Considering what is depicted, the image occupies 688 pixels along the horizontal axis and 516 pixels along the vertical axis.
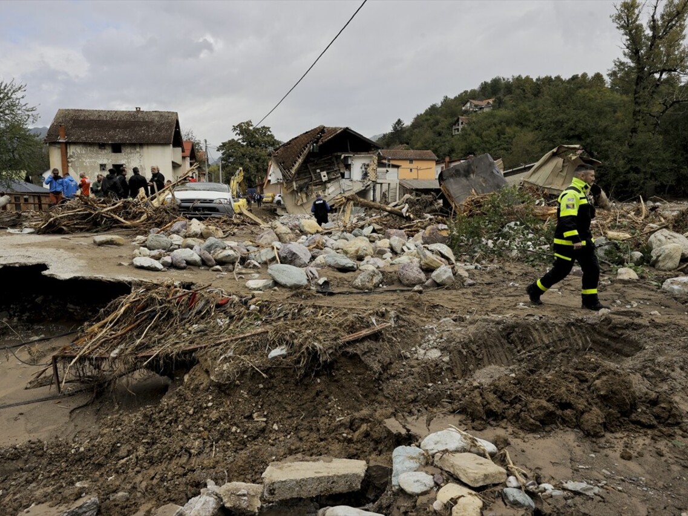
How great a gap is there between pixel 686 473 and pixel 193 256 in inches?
230

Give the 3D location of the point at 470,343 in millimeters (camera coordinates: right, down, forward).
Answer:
(1109, 749, 3977)

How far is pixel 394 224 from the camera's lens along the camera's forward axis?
420 inches

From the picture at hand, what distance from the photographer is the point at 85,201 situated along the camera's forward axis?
904 cm

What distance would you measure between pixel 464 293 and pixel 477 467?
11.4 feet

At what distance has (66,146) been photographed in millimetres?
28748

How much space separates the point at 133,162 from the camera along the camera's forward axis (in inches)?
1188

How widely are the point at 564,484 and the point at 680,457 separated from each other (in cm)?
76

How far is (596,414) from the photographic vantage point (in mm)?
2909

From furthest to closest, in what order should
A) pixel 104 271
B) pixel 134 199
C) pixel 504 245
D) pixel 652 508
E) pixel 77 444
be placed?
pixel 134 199, pixel 504 245, pixel 104 271, pixel 77 444, pixel 652 508

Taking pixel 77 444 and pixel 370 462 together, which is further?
pixel 77 444

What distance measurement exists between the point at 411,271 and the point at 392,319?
1905 millimetres

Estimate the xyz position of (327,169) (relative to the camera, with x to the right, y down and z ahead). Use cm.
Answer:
(-110, -568, 2856)

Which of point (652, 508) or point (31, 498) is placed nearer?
point (652, 508)

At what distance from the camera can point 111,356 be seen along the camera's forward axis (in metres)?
4.31

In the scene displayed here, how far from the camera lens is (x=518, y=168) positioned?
52.1 ft

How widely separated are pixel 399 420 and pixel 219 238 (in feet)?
19.8

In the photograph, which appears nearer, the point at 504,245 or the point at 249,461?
the point at 249,461

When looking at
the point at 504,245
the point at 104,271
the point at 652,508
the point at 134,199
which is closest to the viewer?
the point at 652,508

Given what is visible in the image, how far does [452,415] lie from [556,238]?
2633 mm

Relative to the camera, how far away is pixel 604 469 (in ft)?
8.26

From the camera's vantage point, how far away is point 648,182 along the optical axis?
22754 millimetres

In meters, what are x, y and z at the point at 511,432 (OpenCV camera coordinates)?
(1.08, 1.13, 2.94)
